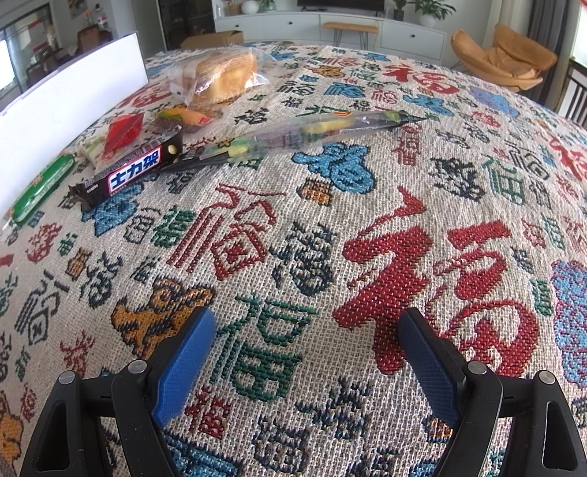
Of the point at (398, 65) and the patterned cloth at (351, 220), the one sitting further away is the point at (398, 65).
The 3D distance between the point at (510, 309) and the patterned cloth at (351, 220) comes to 11 centimeters.
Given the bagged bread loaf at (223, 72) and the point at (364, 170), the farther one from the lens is the bagged bread loaf at (223, 72).
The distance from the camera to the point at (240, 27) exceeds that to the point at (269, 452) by 210 centimeters.
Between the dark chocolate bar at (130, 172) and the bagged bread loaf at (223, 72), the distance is 14 centimeters.
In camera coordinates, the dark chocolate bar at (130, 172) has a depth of 17 centimeters.
